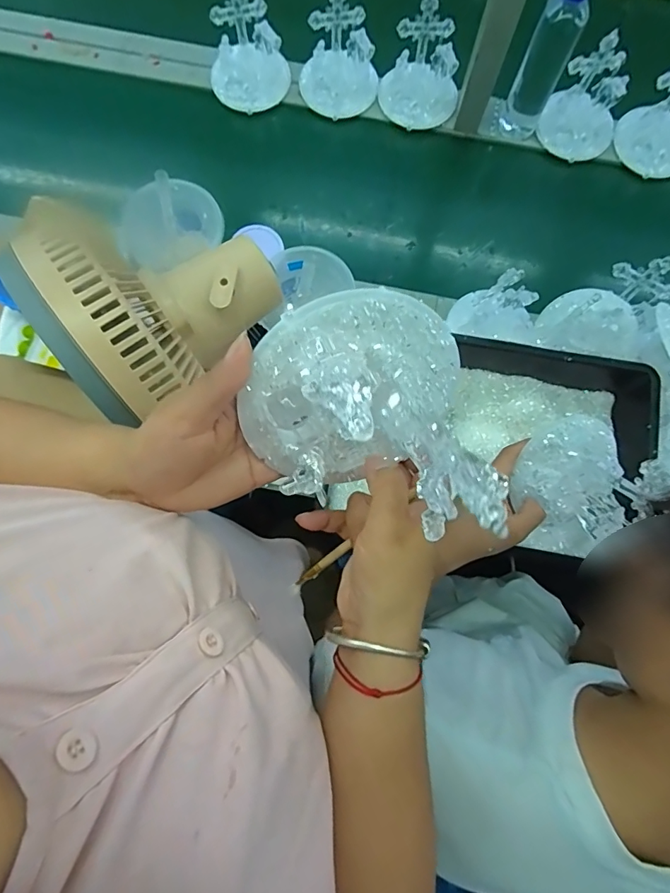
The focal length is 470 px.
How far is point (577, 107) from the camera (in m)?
0.684
